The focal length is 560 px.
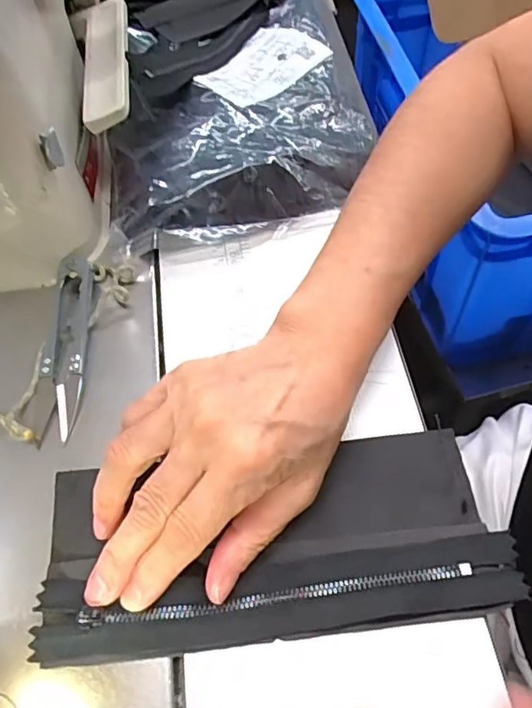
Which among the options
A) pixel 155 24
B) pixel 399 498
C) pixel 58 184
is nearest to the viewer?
pixel 399 498

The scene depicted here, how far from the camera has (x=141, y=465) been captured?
0.735 ft

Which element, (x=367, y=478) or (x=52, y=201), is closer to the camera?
(x=367, y=478)

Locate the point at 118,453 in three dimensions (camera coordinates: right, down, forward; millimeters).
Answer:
(-58, 39, 220)

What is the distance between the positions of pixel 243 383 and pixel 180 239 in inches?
4.90

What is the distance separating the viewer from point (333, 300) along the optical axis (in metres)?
0.257

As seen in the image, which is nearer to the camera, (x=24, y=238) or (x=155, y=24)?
(x=24, y=238)

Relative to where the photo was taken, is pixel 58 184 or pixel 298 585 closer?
pixel 298 585

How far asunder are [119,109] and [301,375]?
0.167 m

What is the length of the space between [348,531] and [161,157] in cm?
22.4

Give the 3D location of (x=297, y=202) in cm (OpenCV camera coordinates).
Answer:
(1.8, -8.8, 32.7)

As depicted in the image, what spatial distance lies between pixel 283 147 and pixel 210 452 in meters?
0.195

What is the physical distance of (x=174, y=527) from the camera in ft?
0.698

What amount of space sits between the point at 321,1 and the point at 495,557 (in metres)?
0.380

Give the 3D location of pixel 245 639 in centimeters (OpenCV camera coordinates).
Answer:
(-0.8, 11.2, 22.0)

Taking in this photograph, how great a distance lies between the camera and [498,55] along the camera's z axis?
0.295 metres

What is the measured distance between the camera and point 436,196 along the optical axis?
280 millimetres

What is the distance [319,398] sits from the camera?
9.19 inches

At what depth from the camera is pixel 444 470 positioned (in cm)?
25.2

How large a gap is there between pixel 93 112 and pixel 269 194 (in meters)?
0.102

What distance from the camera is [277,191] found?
323 mm

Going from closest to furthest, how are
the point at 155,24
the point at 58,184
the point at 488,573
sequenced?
the point at 488,573 < the point at 58,184 < the point at 155,24

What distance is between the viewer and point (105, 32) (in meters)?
0.322
